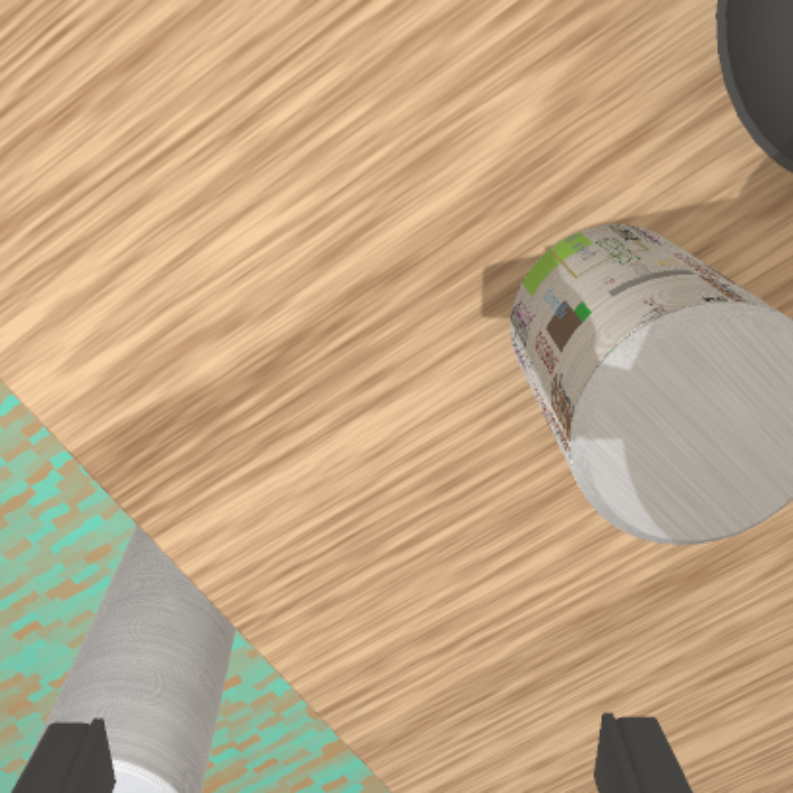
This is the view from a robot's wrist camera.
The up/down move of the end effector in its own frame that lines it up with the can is 1.4 cm up.
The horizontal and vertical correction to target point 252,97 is 4.0 cm to the left and 7.8 cm up.
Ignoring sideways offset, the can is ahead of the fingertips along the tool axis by 10.9 cm.
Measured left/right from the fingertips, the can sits 8.1 cm to the right.
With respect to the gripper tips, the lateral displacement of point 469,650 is 4.6 cm to the right.
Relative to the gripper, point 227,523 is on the left.
